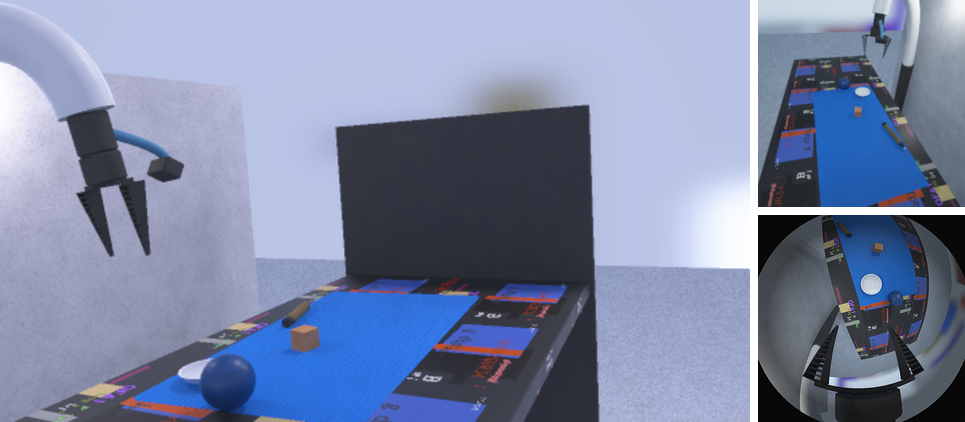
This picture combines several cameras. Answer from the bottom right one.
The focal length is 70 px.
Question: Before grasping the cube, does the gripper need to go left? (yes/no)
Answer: No

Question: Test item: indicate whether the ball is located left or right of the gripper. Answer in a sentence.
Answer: For alignment with the ball, the direction of travel is right.

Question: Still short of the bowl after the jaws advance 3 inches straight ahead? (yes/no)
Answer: Yes

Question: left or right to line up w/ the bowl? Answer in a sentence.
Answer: The bowl is positioned to the gripper's right.

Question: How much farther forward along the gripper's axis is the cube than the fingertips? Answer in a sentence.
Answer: To be level with the cube, the gripper must still advance 7.5 inches.

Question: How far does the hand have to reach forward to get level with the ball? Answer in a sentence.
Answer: Along the tool axis, the ball sits beyond the tool tip by 5.4 inches.

